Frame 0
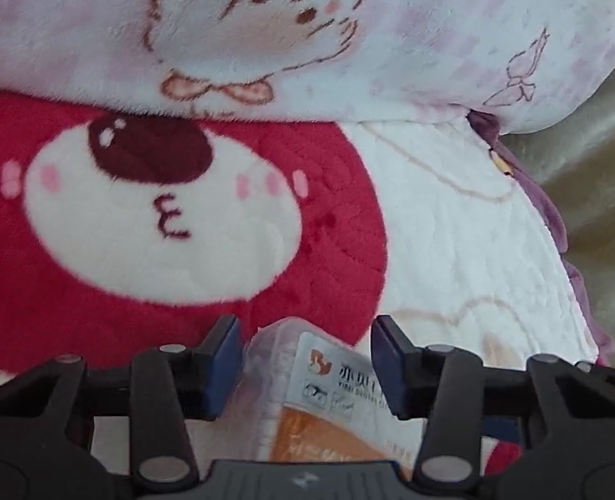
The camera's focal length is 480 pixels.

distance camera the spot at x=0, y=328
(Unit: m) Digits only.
0.119
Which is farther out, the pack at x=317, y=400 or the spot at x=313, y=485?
pack at x=317, y=400
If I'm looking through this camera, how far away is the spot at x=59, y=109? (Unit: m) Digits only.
0.154
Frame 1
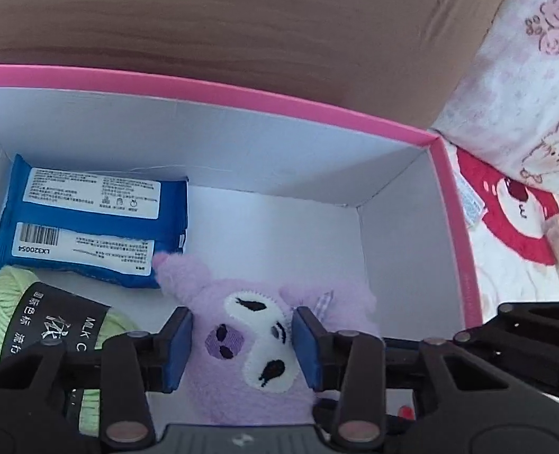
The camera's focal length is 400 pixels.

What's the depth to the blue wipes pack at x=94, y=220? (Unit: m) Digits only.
0.224
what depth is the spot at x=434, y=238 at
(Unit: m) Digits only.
0.232
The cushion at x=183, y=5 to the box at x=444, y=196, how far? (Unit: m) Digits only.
0.187
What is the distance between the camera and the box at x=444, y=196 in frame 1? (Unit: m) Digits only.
0.227
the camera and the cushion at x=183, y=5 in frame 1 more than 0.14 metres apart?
yes
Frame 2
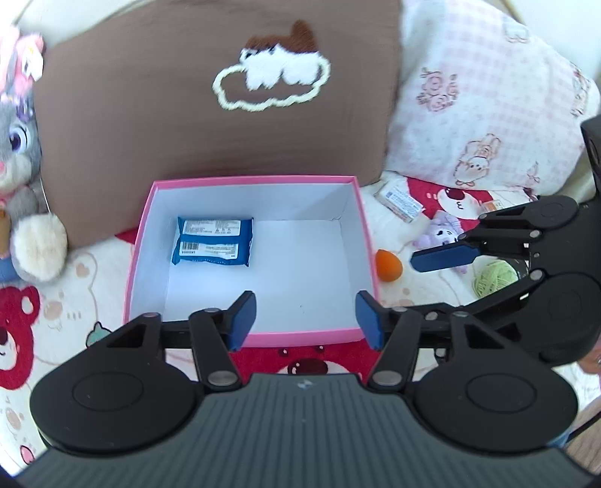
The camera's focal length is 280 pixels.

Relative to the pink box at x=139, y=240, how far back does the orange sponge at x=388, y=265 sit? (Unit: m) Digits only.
0.093
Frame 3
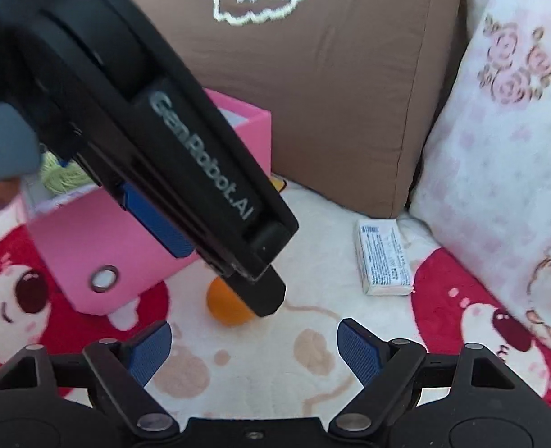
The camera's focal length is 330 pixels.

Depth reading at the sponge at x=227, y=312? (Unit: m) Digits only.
0.226
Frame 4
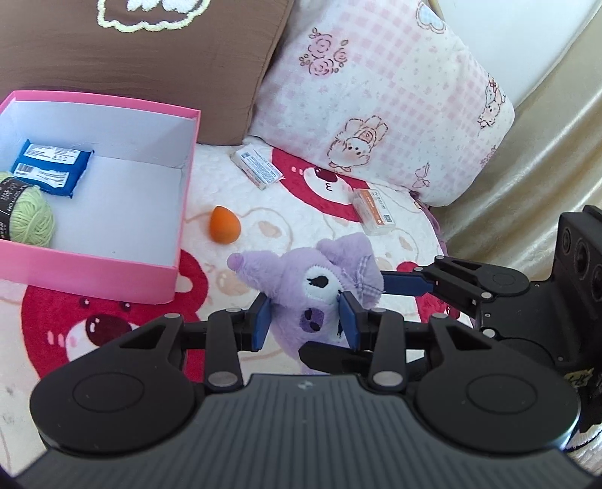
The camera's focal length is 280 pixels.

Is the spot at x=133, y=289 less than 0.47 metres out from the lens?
yes
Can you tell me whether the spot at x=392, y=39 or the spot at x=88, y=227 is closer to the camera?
spot at x=88, y=227
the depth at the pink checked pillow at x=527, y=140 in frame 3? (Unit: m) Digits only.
0.205
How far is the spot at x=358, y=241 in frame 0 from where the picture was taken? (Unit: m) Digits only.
0.220
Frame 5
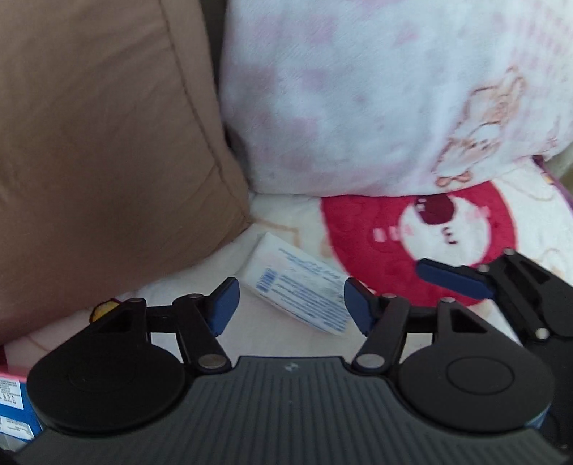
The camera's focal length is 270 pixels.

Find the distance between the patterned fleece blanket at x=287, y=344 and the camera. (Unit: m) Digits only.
0.177
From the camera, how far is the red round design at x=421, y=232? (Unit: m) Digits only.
0.214
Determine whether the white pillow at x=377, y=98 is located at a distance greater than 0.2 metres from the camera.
no
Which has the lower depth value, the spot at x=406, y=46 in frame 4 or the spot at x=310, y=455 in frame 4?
spot at x=310, y=455 in frame 4
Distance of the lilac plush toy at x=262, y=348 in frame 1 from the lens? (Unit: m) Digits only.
0.137
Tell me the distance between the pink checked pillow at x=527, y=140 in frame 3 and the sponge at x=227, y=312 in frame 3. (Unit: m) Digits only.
0.268
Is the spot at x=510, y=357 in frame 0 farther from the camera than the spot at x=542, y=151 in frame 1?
no
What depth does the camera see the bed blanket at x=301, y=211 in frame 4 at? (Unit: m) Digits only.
0.447
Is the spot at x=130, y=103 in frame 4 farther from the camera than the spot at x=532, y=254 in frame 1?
no
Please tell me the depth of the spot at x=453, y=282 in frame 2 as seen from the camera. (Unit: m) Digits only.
0.415
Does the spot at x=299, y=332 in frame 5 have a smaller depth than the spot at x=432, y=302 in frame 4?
yes
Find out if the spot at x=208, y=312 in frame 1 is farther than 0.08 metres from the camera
yes
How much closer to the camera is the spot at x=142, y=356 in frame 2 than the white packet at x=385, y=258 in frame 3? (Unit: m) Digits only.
0.207
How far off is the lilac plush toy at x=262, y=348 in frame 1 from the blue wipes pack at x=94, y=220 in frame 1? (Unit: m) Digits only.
0.147
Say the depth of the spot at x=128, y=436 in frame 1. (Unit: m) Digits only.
0.058
